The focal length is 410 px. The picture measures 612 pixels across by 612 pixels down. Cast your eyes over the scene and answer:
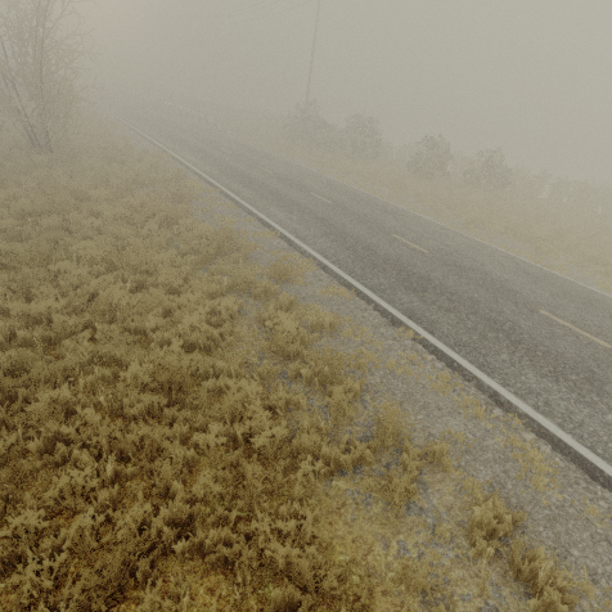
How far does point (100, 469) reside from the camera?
5.44 m

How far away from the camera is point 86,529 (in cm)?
457

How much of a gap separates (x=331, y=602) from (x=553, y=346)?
6987mm

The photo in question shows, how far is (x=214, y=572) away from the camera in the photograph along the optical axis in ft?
15.0

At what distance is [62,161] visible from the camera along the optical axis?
1967 centimetres

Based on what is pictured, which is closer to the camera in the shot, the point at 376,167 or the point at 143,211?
the point at 143,211

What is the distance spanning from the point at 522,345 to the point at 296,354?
16.0 ft

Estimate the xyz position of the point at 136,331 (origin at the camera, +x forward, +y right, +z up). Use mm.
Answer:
(8307, -3313, -479)

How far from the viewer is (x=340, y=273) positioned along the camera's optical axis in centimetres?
1128

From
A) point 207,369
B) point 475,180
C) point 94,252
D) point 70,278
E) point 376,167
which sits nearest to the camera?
point 207,369

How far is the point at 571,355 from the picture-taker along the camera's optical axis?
27.5 ft

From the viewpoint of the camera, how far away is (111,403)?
21.1ft

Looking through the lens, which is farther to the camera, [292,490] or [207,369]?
[207,369]

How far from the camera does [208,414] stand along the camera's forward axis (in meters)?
6.52

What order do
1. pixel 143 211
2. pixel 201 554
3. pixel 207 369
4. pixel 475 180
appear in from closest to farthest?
pixel 201 554
pixel 207 369
pixel 143 211
pixel 475 180

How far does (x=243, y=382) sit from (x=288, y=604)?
2946 mm

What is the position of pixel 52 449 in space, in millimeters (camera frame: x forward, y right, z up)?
(5755, -3391, -1912)

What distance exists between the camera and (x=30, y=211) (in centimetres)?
1277

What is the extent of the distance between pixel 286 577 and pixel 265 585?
1.48ft

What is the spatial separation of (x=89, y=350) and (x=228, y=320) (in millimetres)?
2578

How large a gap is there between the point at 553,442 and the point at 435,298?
4.58m

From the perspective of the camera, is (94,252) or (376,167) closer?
(94,252)

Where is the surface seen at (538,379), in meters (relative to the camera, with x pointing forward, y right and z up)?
(7.60, 4.39, -1.39)
